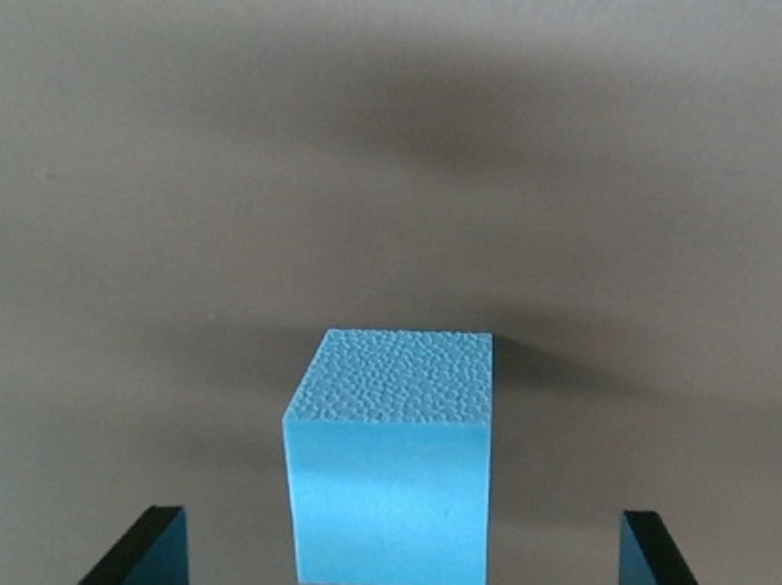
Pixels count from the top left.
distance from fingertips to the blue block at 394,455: 4.8 cm
